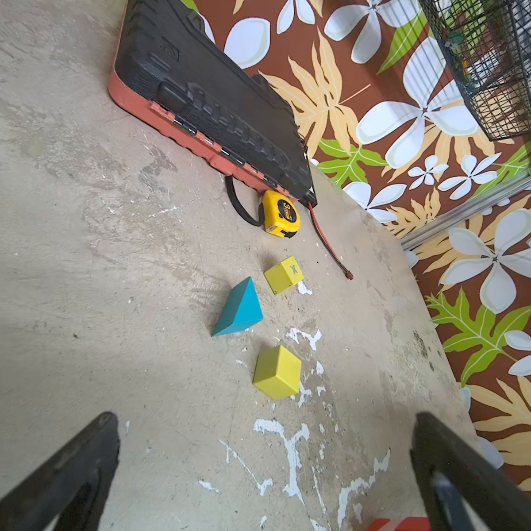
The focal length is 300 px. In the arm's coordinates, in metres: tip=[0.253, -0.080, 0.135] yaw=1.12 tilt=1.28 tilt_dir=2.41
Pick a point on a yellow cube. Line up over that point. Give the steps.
Yellow cube: at (278, 363)
Going straight down, the gripper lands at: (102, 478)
Error right in the image ~ 0.109 m
Error up in the image ~ 0.082 m
Image right, in the arm's axes = (cos(yaw), sin(yaw)) = (cos(1.12), sin(1.12)) = (0.436, 0.900)
Image up, in the arm's axes = (-sin(yaw), cos(yaw)) = (-0.900, 0.436)
Move = error right * image right + error up * image up = 0.109 * (0.436, 0.900) + 0.082 * (-0.900, 0.436) = (-0.026, 0.134) m
Goal = tip + move = (0.253, -0.080) + (-0.026, 0.134) = (0.227, 0.054) m
Distance to move = sqrt((-0.026)**2 + 0.134**2) = 0.136 m
Lined up before the move (within 0.02 m)? 0.136 >= 0.02, so no
